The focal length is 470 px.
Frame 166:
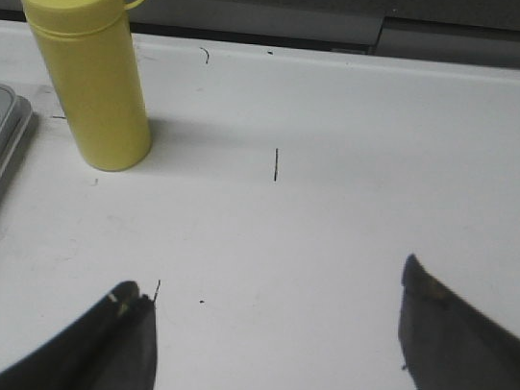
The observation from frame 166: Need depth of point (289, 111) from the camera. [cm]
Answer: 47.1 cm
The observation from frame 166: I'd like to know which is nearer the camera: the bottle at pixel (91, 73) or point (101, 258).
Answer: the bottle at pixel (91, 73)
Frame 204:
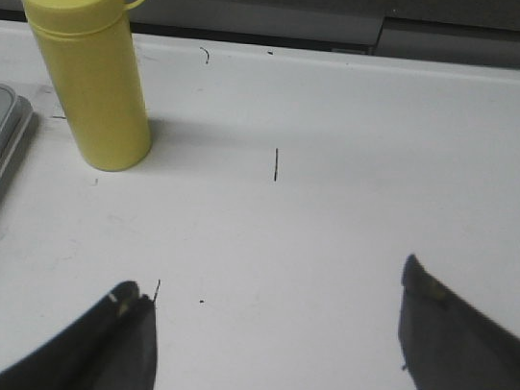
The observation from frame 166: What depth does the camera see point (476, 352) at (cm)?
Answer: 7.8 cm
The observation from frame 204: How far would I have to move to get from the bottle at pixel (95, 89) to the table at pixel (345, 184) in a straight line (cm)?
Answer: 22.3 cm
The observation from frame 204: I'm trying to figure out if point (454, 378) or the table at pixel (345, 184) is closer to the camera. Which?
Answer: point (454, 378)
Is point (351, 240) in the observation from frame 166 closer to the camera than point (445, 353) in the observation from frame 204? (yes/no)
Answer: no
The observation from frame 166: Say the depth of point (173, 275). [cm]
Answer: 36.5 cm
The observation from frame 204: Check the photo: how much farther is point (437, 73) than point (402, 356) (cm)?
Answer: 17.7 cm
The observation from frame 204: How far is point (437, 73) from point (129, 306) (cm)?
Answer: 50.0 cm
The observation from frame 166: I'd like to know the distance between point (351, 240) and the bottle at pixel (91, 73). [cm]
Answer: 23.5 cm
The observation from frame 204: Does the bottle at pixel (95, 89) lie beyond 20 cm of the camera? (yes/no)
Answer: yes
